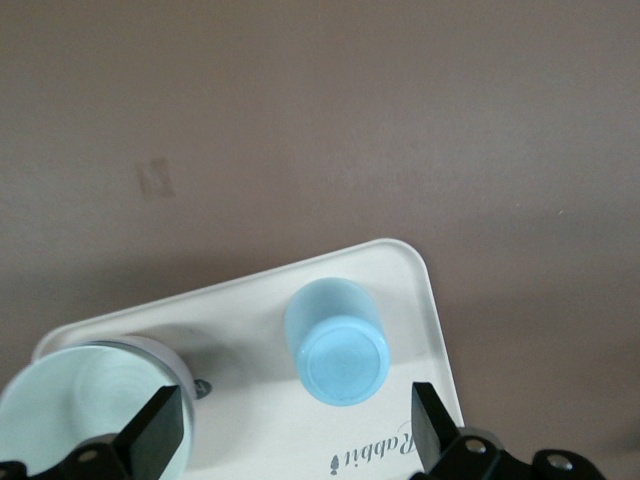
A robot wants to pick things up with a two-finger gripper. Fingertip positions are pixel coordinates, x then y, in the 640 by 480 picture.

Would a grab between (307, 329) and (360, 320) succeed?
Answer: No

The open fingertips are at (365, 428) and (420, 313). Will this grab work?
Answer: No

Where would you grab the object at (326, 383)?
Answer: [[279, 360], [389, 316]]

